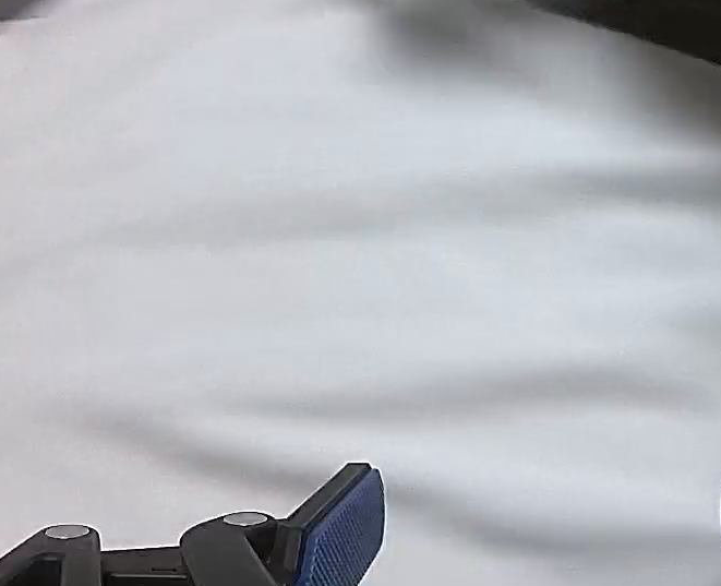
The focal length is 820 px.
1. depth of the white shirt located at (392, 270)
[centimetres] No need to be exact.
It's about 24 cm away.
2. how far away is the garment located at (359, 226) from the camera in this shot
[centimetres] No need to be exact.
Estimated at 26 cm.
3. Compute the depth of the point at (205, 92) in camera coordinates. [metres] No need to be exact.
0.34 m.
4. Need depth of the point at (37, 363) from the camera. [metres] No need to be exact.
The camera is 0.28 m from the point at (37, 363).
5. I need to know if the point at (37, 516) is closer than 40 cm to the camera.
Yes.
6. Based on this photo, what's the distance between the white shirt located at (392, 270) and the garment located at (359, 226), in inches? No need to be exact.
Around 1 in, point to point.
